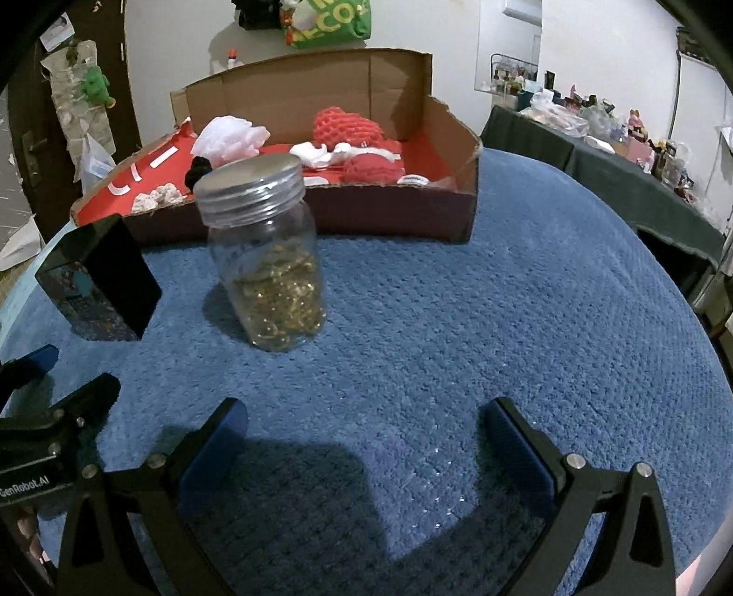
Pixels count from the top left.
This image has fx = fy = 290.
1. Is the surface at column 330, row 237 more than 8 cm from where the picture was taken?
Yes
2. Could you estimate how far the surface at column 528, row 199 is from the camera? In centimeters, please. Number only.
24.9
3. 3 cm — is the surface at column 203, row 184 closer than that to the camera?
No
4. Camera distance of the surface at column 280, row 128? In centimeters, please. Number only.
34.8
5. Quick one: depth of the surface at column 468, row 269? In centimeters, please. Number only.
16.5
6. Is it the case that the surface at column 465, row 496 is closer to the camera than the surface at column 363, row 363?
Yes
